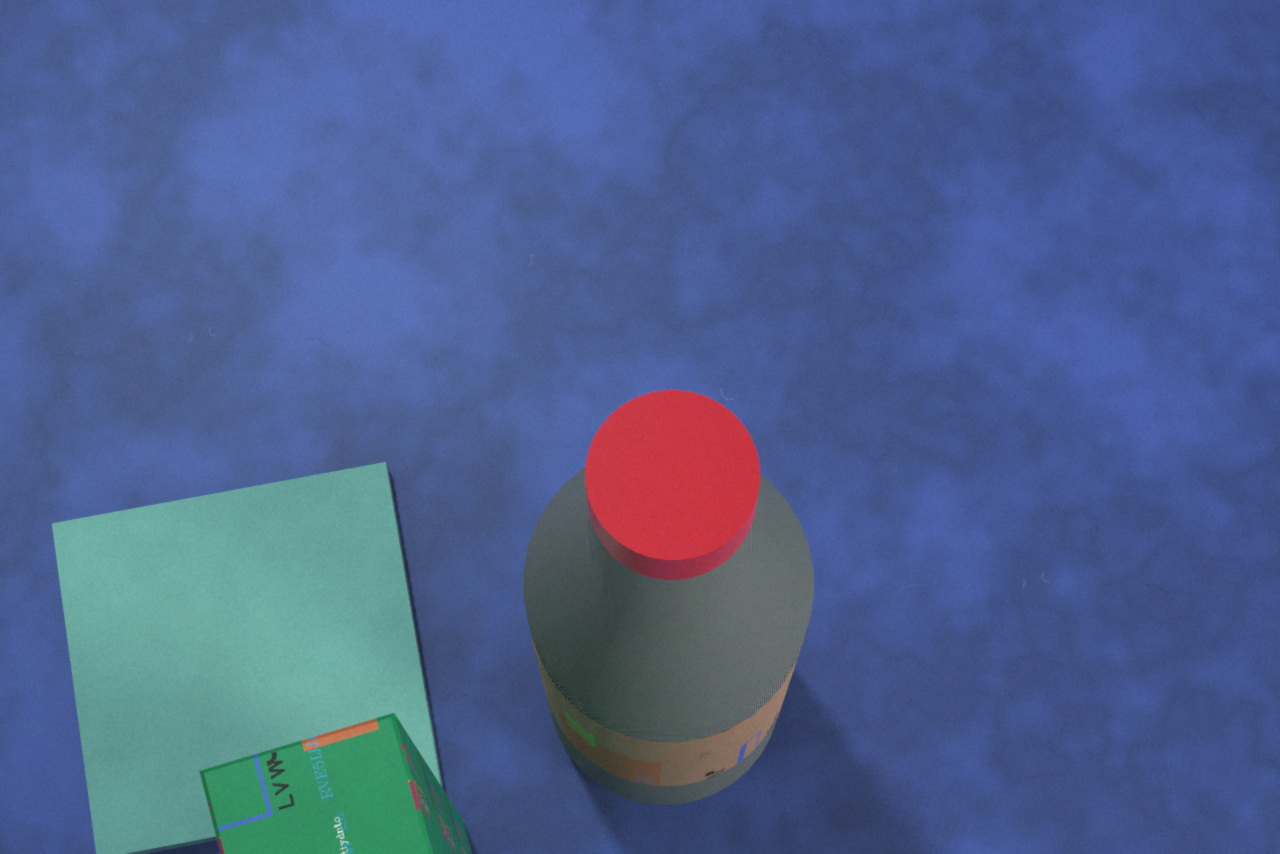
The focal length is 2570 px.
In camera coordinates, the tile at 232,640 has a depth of 25.9in.
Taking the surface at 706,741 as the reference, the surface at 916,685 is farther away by 4.5in.
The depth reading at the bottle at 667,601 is 18.5in.
